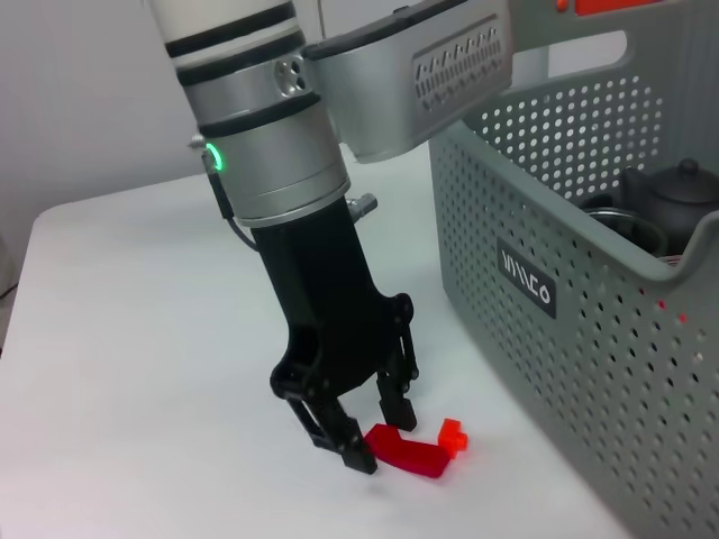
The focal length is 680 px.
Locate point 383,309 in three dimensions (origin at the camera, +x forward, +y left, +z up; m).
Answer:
(0.333, -0.008, -0.018)

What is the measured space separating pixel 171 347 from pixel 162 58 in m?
0.359

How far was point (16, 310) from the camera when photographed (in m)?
0.570

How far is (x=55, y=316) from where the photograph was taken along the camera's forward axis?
55.6cm

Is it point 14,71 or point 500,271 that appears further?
point 14,71

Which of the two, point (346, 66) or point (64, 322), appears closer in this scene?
point (346, 66)

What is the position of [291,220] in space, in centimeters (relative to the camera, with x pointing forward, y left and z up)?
(28.7, 3.2, 2.2)

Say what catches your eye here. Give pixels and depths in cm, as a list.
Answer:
- block (433, 453): 37.5 cm

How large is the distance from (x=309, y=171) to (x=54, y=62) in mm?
532

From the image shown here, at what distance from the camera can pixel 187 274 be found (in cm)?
58.5

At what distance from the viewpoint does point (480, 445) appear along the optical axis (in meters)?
0.390

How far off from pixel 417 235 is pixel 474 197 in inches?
8.97

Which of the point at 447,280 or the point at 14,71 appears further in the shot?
the point at 14,71

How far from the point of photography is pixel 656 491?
0.946 ft

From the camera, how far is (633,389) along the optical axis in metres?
0.280

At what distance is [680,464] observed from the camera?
266 mm

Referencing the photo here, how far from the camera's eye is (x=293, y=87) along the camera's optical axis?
270 millimetres

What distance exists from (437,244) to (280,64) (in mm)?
330
